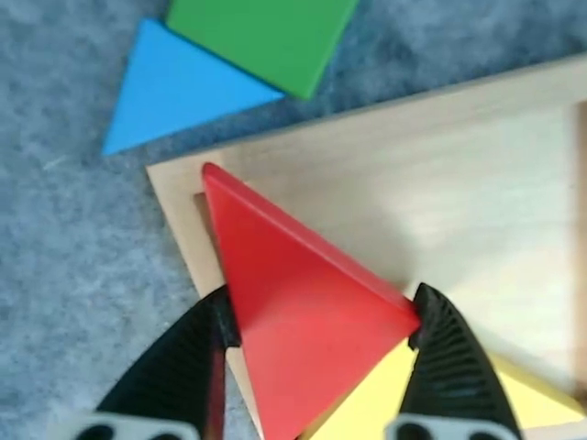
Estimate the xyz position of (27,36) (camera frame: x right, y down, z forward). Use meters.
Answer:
(-0.066, -0.044, 0.099)

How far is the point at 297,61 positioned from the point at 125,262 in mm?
79

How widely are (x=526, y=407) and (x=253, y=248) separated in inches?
4.08

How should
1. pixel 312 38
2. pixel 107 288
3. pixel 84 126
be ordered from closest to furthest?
1. pixel 312 38
2. pixel 84 126
3. pixel 107 288

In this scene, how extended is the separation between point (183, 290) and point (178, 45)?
0.072m

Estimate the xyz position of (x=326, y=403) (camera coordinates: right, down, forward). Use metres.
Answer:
(0.007, 0.054, 0.123)

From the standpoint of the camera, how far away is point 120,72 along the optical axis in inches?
4.01

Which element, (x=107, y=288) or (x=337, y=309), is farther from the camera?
(x=107, y=288)

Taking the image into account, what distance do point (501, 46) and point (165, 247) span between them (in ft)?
0.337

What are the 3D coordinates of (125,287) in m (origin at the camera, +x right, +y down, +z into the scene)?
(-0.056, 0.021, 0.129)

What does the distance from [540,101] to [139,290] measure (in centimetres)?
12.2

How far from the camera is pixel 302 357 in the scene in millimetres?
114

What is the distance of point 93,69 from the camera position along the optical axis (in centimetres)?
10.2

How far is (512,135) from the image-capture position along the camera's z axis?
4.08 inches

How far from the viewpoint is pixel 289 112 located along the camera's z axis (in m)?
0.104

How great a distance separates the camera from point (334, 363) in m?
0.114

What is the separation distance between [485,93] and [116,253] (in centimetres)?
10.9

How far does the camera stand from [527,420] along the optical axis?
0.439 ft

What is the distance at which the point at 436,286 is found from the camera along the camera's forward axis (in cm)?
12.3

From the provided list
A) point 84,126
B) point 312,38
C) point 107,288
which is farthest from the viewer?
point 107,288

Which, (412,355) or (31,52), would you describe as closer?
(31,52)

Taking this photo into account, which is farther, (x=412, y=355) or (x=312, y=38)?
(x=412, y=355)

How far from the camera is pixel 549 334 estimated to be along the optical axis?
129 mm
